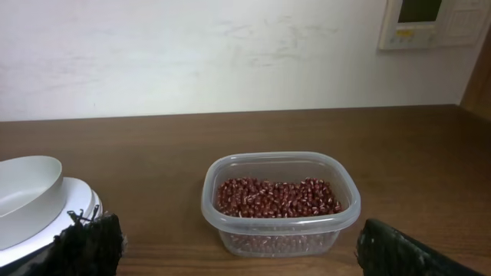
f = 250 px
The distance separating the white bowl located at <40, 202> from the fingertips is 258 millimetres.
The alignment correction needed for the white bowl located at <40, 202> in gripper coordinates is 206 millimetres to the left and 92 millimetres down.
